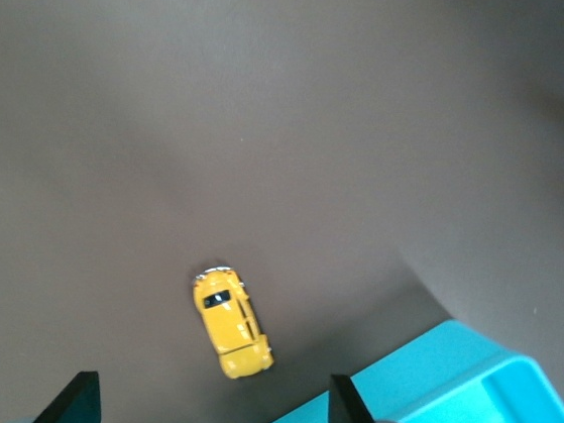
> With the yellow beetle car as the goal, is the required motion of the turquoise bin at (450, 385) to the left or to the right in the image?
Left
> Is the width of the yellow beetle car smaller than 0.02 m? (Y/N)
N
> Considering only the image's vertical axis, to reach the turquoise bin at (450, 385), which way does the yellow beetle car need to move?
Down
